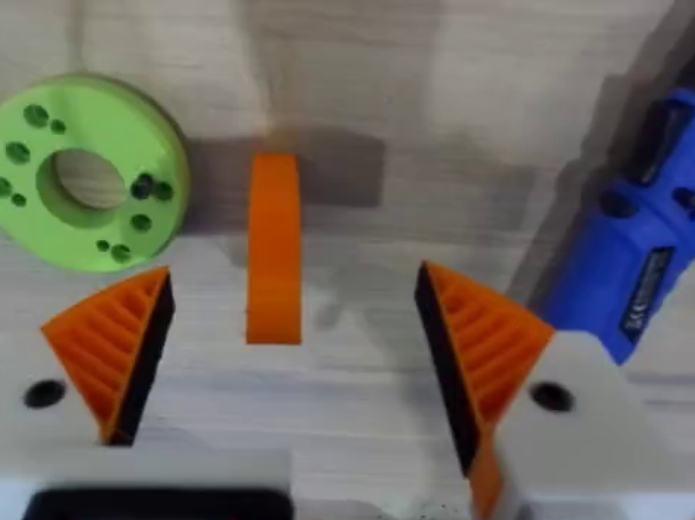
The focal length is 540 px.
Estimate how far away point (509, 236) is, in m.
0.269
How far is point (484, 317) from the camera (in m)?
0.135
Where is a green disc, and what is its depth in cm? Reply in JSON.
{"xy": [75, 112], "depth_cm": 21.5}
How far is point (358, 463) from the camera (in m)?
0.356
